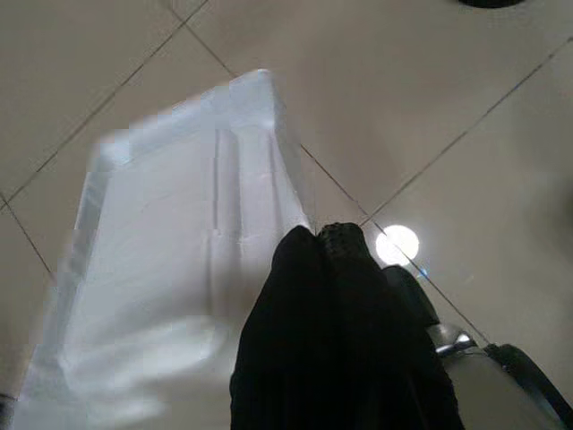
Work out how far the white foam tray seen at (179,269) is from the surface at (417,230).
Just about 54.5 centimetres.
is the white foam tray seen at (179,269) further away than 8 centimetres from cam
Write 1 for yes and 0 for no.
1
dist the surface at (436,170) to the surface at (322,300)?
The distance is about 60.7 centimetres.
